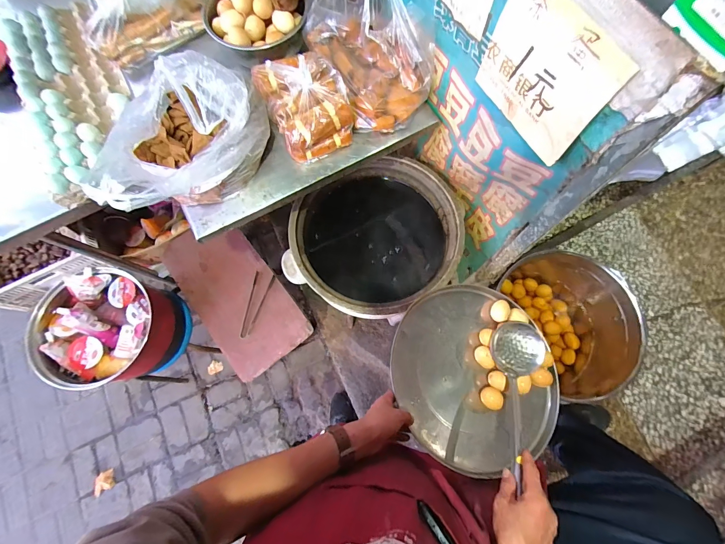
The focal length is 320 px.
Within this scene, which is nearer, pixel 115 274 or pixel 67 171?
pixel 67 171

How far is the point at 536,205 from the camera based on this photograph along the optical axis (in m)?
0.653

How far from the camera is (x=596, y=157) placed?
425 millimetres

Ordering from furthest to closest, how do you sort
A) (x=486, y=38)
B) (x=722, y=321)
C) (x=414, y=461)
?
(x=722, y=321)
(x=414, y=461)
(x=486, y=38)

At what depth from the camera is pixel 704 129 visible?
0.491 meters

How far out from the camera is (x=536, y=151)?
1.666 feet

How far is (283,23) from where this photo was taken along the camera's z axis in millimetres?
710

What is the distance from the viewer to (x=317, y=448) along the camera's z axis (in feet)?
1.535

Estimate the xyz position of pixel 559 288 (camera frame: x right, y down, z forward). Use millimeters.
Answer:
(623, 52, 1023)

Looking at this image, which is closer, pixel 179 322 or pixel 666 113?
pixel 666 113

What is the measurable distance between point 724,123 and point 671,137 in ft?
0.198

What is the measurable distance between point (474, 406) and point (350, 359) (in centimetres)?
65.5

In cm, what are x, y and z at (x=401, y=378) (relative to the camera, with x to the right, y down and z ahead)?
(8.0, 21.6, 65.3)

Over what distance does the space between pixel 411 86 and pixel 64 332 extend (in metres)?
1.113

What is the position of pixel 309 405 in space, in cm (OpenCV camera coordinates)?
(-23.0, 57.6, 139.5)

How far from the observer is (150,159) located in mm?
700

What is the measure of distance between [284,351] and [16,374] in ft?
4.241

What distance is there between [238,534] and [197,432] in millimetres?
1157

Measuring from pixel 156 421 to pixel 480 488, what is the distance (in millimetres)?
1347

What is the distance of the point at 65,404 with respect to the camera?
4.493 ft

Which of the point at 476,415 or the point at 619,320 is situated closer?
the point at 476,415

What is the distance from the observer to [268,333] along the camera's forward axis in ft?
3.526

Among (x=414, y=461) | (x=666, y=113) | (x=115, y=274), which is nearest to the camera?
(x=666, y=113)
